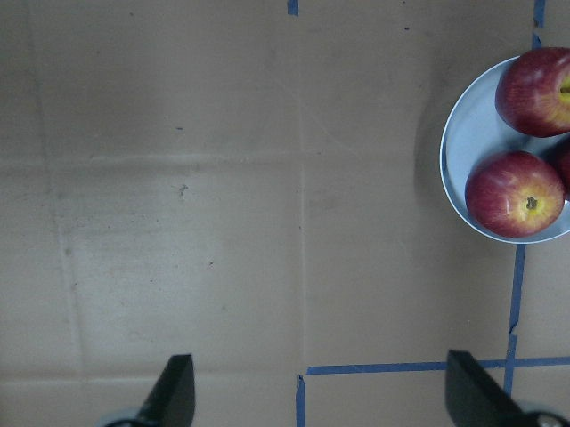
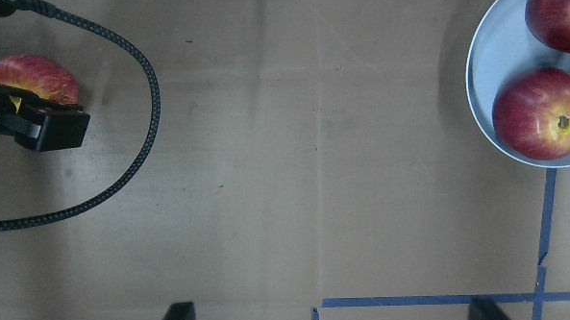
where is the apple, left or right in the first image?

Right

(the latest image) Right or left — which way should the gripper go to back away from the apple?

Left

